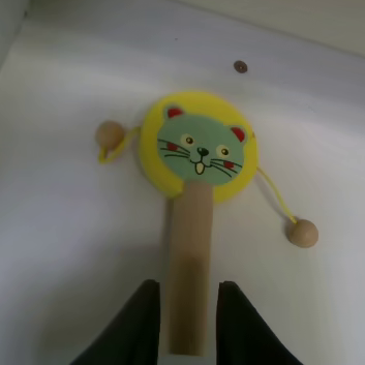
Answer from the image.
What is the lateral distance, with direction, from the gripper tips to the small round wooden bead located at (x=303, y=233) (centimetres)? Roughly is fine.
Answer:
5 to the right
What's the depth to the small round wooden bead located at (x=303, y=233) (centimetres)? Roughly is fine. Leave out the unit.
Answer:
16
